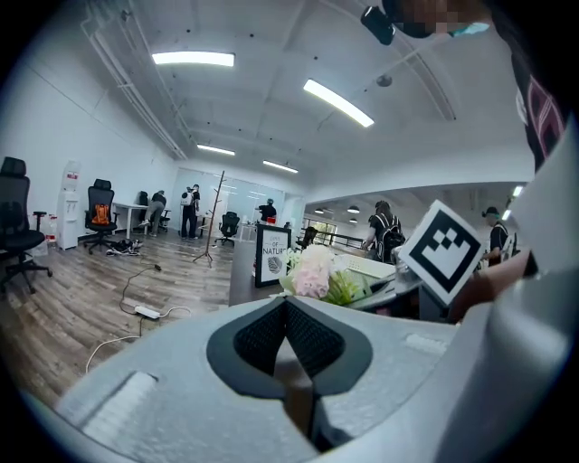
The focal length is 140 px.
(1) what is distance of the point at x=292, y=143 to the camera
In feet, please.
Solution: It's 13.0 ft away.
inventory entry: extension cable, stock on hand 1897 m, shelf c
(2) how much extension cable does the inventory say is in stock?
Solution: the inventory lists 1897 m of extension cable in stock.
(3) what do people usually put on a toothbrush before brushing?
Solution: toothpaste
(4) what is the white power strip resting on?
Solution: the power strip is on the wood-look floor.
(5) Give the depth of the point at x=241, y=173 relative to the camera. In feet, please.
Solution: It's 15.8 ft away.
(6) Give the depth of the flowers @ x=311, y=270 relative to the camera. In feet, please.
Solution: I'd say 0.5 ft.
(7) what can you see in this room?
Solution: there are office chairs, several people, a bunch of flowers, a framed sign, a black and white marker and a power strip on the floor.
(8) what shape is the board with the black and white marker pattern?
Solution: a square, tilted like a diamond
